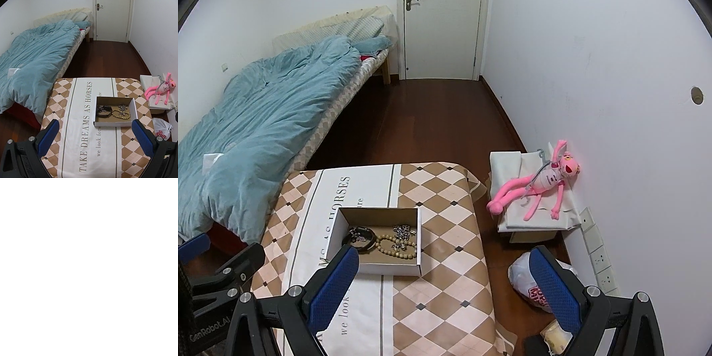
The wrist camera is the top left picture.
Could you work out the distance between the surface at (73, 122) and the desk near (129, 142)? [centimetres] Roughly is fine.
27cm
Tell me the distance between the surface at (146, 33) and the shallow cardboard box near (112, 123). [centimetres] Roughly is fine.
156cm
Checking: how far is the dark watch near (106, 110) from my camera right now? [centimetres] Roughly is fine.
42cm
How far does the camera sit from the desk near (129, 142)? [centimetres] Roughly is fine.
31cm
